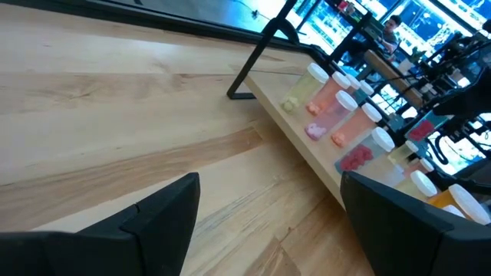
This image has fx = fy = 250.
> To move the pink bottle near (343, 104) toward the frame edge it is already nearest, should the wrist yaw right or left?
left
> Which way should the camera pan to push the pink bottle near (343, 104) out of the frame as quickly as possible: left or right?
left
